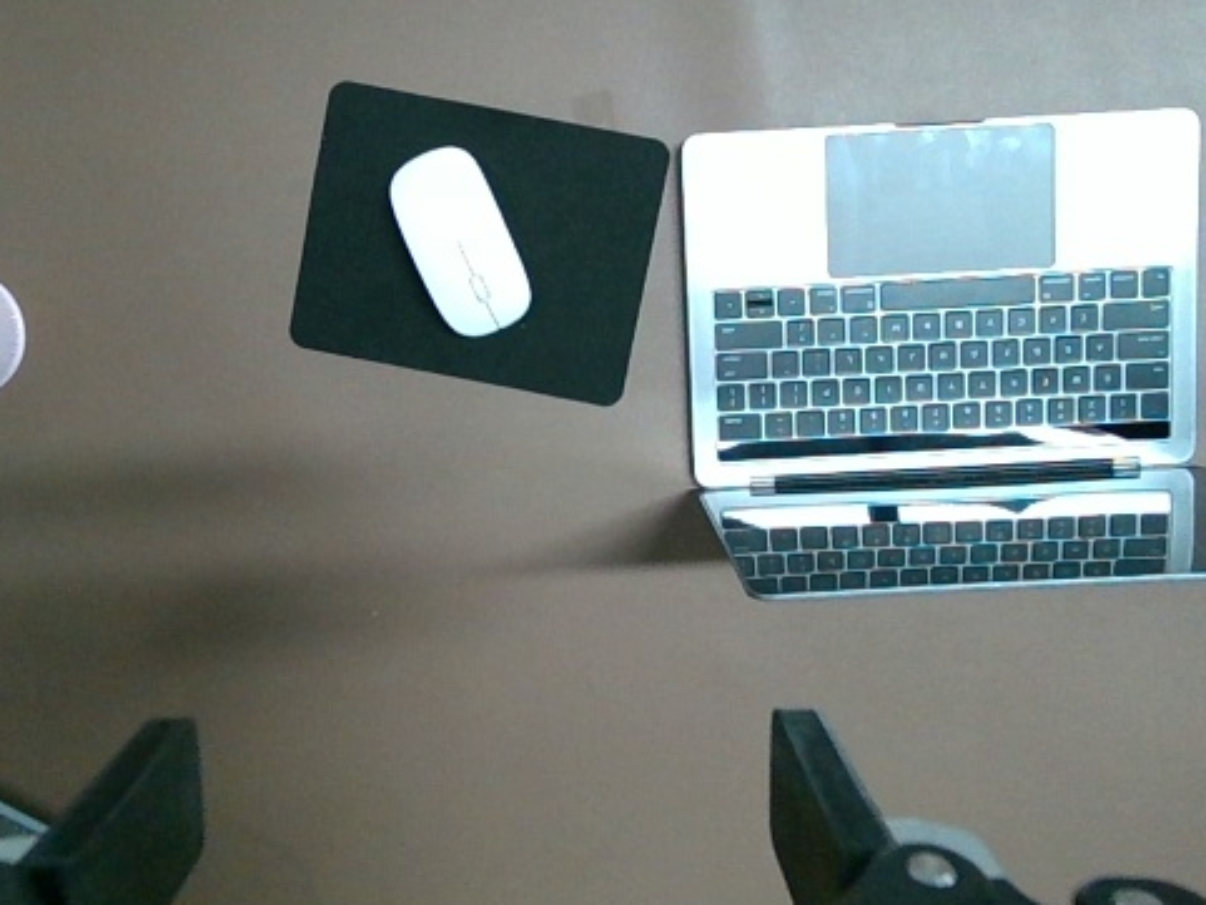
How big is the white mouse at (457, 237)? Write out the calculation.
Actual size ≈ 10.9 cm
Endpoints: (421, 157), (498, 328)
Size in pixels = √((498 − 421)² + (328 − 157)²) = 188 px
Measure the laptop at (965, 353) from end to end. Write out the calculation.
Actual size ≈ 30.2 cm
Endpoints: (690, 368), (1193, 342)
Size in pixels = √((1193 − 690)² + (368 − 342)²) = 504 px
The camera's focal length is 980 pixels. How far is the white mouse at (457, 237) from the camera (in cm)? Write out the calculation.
Distance = focal length × actual size / size in pixels = 980 × 10.9 / 188 = 56.8 cm
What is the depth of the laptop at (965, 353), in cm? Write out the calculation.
Distance = focal length × actual size / size in pixels = 980 × 30.2 / 504 = 58.7 cm
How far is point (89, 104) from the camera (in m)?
0.58
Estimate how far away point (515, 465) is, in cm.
59.9
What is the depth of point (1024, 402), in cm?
58.3
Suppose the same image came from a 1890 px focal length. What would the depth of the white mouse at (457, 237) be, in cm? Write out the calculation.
Distance = focal length × actual size / size in pixels = 1890 × 10.9 / 188 = 109.6 cm
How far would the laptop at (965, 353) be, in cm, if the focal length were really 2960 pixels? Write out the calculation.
Distance = focal length × actual size / size in pixels = 2960 × 30.2 / 504 = 177.4 cm
